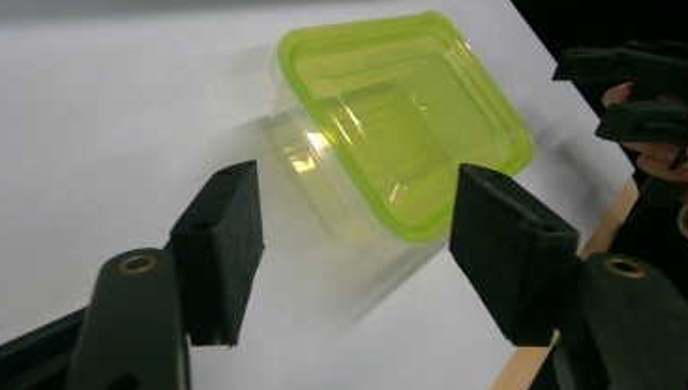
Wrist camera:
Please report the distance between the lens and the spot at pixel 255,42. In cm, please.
Estimated at 23.8 centimeters.
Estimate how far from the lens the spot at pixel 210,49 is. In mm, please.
Estimated at 217 millimeters.
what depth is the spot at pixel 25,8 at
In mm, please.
171 millimeters, roughly.
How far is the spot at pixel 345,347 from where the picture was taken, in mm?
Depth: 182 millimeters.
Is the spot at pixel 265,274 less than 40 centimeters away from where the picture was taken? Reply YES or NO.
YES
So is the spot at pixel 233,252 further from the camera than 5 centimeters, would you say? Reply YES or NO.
YES
